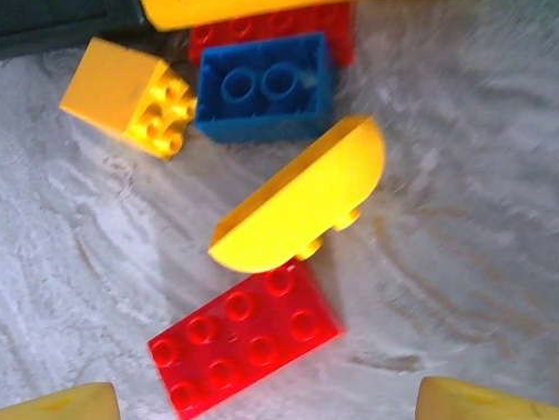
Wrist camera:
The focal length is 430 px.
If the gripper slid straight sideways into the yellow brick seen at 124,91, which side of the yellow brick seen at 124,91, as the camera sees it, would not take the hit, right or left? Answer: left
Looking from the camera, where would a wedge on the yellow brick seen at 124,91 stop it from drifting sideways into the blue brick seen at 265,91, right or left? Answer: right
